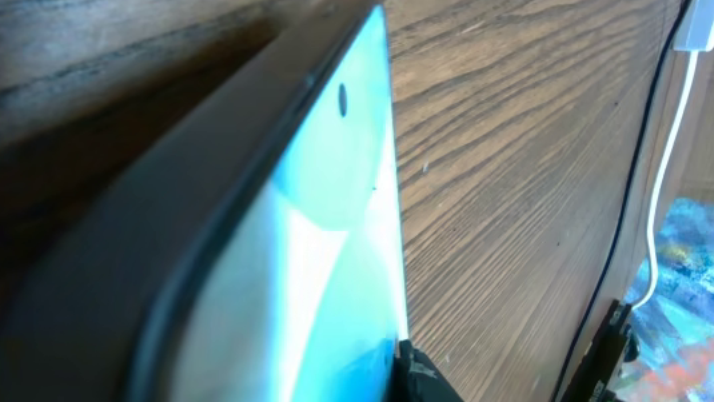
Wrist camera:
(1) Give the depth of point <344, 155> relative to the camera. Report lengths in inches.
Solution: About 2.7 inches
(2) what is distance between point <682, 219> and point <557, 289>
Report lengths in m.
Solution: About 0.718 metres
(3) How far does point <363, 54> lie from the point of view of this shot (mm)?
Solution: About 72 millimetres
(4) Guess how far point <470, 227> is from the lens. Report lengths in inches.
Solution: About 6.1 inches
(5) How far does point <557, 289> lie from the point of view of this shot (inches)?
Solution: About 10.9 inches
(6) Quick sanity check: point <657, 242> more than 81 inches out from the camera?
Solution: No
